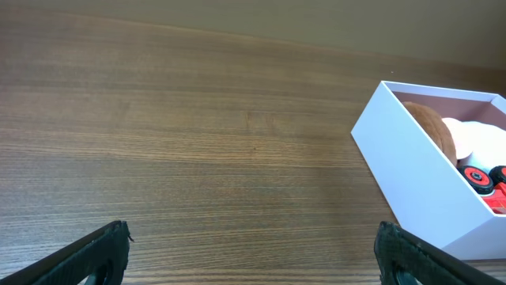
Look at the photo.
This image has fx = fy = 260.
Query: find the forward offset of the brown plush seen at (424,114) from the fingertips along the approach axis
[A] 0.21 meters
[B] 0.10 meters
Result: [A] 0.21 meters
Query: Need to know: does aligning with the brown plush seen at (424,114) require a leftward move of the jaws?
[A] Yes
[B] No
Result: [B] No
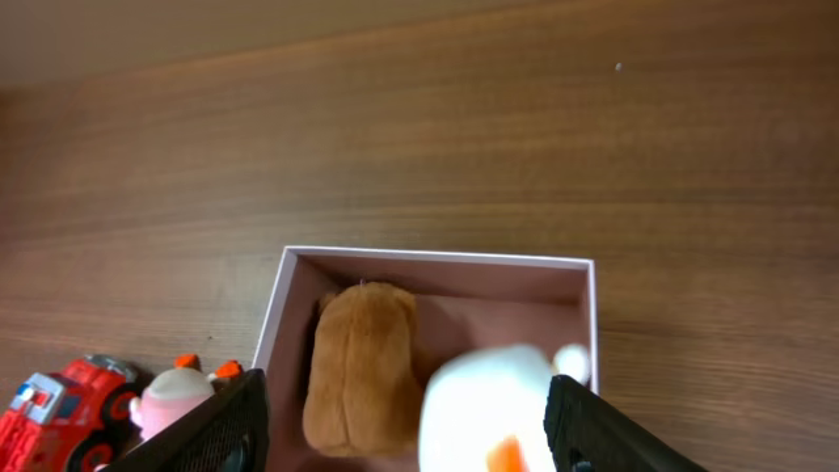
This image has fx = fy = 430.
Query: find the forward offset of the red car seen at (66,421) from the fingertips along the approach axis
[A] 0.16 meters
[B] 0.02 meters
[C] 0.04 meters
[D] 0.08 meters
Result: [A] 0.16 meters
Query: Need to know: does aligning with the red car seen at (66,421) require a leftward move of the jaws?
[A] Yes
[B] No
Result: [A] Yes
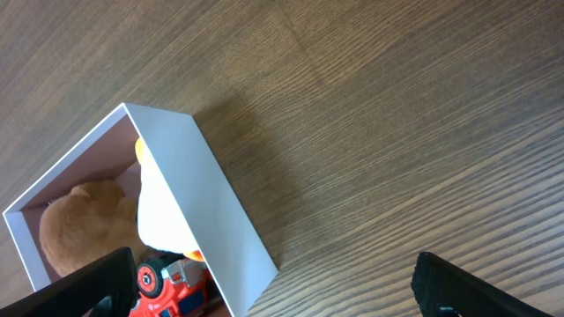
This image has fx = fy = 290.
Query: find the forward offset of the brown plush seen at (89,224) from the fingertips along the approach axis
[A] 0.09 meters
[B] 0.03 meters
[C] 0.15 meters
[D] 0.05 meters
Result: [C] 0.15 meters
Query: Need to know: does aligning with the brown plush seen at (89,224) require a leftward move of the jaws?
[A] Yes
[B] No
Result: [A] Yes
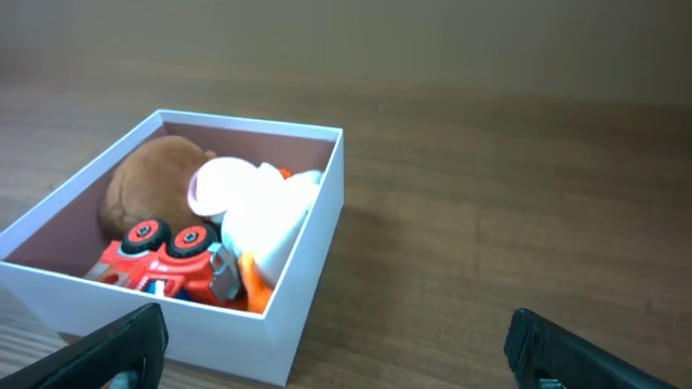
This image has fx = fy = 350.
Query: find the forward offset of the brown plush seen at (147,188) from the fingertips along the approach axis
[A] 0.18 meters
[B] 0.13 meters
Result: [A] 0.18 meters
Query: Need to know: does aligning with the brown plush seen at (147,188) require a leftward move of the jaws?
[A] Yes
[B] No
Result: [A] Yes
